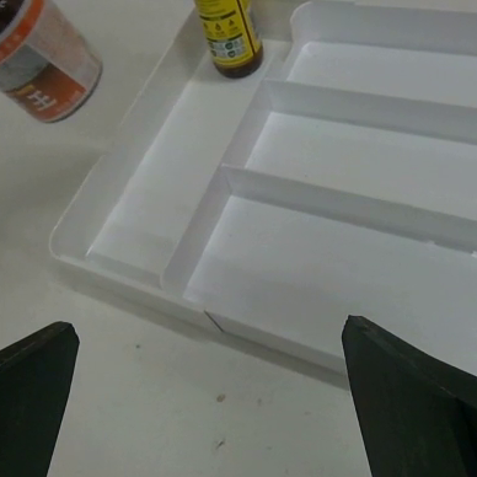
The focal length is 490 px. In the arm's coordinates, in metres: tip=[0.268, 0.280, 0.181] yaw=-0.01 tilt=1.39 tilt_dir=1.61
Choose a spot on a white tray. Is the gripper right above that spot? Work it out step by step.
White tray: at (409, 170)
Where the gripper would land: (294, 428)
Offset right in the picture ≈ 0.095 m
Offset up in the picture ≈ 0.164 m
Picture right, in the arm's axes = (cos(yaw), sin(yaw)) = (cos(-0.01), sin(-0.01)) = (1.000, -0.010)
Picture up, in the arm's axes = (-sin(yaw), cos(yaw)) = (0.010, 1.000)
Move = offset right × picture right + offset up × picture up = 0.095 × (1.000, -0.010) + 0.164 × (0.010, 1.000) = (0.097, 0.163) m
Target = tip + move = (0.268, 0.280) + (0.097, 0.163) = (0.365, 0.443) m
Distance to move = √(0.097² + 0.163²) = 0.190 m
Lined up (within 0.02 m)? 0.190 ≥ 0.02, so no
